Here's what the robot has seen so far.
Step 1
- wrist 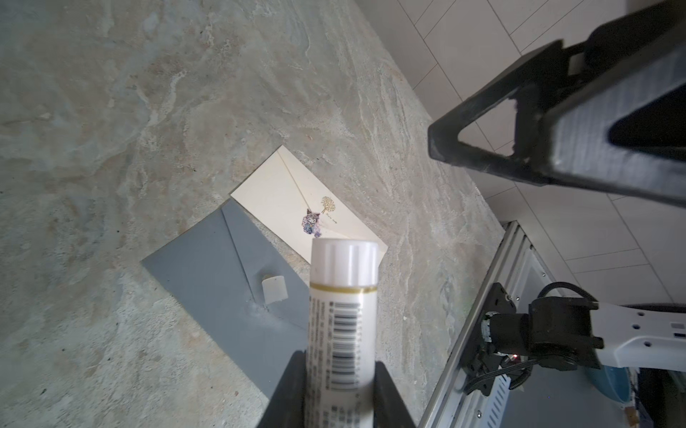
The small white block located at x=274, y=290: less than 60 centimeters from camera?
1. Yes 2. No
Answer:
1.
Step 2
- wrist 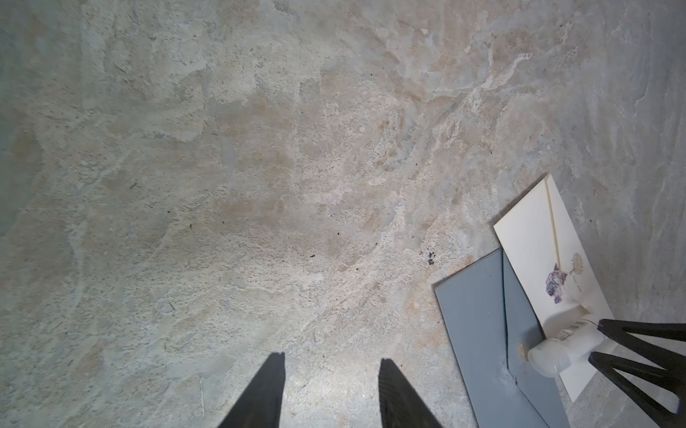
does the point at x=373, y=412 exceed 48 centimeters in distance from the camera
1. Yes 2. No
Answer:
2.
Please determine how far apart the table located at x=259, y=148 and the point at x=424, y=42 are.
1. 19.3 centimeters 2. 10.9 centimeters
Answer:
1.
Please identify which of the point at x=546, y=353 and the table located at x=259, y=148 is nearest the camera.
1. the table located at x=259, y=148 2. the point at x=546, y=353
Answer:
1.
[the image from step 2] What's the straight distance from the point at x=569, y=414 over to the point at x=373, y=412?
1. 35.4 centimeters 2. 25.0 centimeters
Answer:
2.
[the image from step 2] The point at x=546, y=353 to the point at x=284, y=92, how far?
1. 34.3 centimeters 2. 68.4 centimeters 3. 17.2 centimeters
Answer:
1.
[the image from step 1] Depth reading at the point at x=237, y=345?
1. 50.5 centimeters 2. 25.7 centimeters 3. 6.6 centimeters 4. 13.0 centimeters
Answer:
2.
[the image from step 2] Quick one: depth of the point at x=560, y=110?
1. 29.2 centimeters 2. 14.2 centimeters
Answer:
1.
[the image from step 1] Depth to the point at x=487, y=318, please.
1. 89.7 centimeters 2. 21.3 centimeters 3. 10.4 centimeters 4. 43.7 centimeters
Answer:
4.
